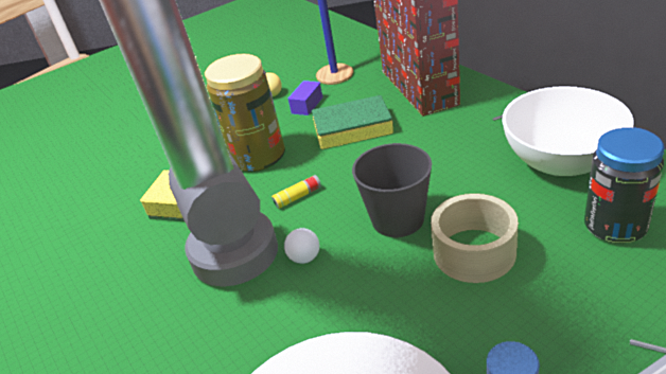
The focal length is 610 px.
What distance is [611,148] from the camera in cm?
60.5

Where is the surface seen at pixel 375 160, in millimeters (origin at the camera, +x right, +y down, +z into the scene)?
(52, -32, 733)

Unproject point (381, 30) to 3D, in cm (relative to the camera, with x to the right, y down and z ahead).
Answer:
(7.8, -25.3, 98.0)

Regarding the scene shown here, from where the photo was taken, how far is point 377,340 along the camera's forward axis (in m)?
0.583

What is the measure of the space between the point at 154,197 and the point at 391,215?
1.047ft

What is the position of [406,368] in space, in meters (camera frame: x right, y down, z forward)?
(0.069, 0.168, 0.559)

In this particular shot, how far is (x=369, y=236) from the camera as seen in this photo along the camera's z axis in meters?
0.728

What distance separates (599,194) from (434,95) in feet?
1.096

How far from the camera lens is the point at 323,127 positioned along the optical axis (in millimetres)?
881

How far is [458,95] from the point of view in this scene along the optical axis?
3.001 feet

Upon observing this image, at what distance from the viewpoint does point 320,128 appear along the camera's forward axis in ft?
2.887

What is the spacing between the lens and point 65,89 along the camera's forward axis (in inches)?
46.50

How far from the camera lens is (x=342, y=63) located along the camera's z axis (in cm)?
109.6

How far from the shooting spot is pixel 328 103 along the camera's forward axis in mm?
991
